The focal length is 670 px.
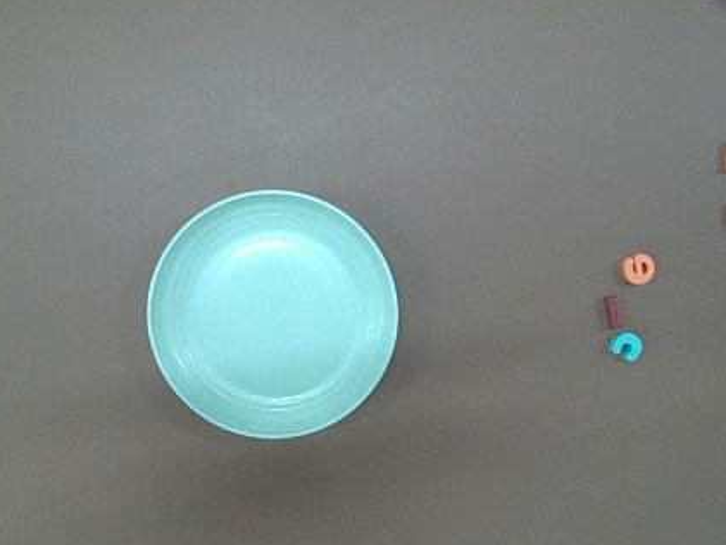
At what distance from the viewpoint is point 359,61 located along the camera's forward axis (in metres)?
0.54

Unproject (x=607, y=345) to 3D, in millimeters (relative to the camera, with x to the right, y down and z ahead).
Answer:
(207, 63, 578)

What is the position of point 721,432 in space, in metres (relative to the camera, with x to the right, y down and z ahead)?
(0.312, 0.140, 0.592)

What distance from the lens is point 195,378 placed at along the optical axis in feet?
1.75

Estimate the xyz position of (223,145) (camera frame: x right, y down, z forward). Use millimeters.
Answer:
(-113, -101, 537)

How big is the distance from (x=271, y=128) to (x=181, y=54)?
3.56 inches

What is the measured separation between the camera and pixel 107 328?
0.54 metres

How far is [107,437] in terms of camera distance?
54.2cm

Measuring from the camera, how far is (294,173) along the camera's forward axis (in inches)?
21.42

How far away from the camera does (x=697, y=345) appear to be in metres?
0.58

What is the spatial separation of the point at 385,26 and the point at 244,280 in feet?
0.76

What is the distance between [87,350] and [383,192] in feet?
0.91

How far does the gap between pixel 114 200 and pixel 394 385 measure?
0.902ft

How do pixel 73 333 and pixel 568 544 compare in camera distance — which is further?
pixel 568 544

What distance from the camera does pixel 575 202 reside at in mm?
567

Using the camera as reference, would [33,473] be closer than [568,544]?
Yes

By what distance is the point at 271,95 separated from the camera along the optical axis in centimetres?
53.9

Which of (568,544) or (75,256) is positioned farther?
(568,544)

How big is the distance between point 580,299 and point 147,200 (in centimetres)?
36.7

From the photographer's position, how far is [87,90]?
524mm

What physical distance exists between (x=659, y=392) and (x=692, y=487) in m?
0.09
